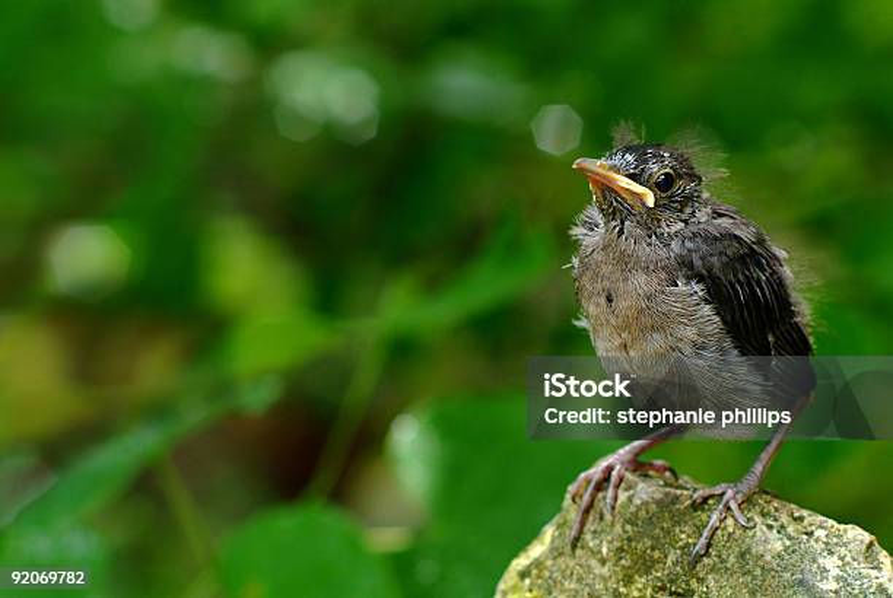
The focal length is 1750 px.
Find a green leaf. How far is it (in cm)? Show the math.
Position in the image: (133, 455)
Edges: (13, 522), (267, 379)
Size in the image = √((267 - 13)² + (522 - 379)²) = 291 px
Real size ≈ 10.6 cm
Depth = focal length · real size / size in the image = 1750 · 10.6 / 291 = 63.7 cm
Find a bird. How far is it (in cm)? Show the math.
Position in the image: (683, 304)
Edges: (651, 143), (706, 552)
Size in the image = √((706 - 651)² + (552 - 143)²) = 413 px
Real size ≈ 9.7 cm
Depth = focal length · real size / size in the image = 1750 · 9.7 / 413 = 41.1 cm
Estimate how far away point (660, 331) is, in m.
0.398
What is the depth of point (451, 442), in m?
0.660
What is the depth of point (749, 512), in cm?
42.3
